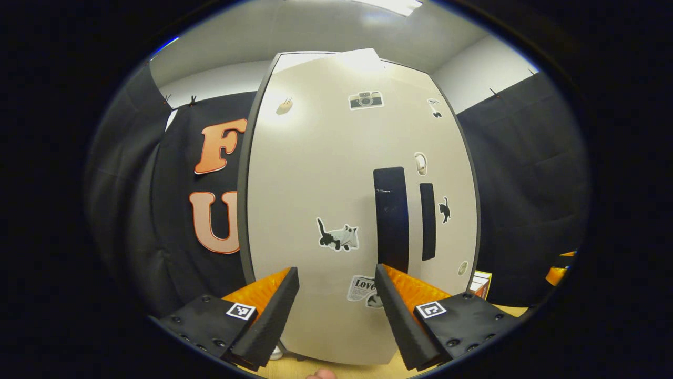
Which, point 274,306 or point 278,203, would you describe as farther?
point 278,203

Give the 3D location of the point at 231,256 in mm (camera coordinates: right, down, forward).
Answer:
(-453, 322, 584)

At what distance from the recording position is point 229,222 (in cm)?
60.0

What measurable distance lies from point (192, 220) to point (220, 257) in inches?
9.02

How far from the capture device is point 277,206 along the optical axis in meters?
0.230

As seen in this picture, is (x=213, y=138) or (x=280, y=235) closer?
(x=280, y=235)

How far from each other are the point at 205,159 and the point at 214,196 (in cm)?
20.9

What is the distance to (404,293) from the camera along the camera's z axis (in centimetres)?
8.8

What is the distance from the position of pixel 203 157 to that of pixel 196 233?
40.9 cm

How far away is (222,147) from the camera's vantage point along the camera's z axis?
63.3cm

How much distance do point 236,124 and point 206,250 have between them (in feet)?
2.280

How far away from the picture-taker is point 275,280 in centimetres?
11.3

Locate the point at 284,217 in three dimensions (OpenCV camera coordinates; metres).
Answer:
(-0.071, 0.043, 0.227)

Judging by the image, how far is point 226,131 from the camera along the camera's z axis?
2.134ft

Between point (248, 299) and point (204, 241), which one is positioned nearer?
point (248, 299)

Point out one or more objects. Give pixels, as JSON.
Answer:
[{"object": "black handle", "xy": [391, 216]}]

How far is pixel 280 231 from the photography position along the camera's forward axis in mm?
223

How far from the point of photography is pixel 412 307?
70 millimetres
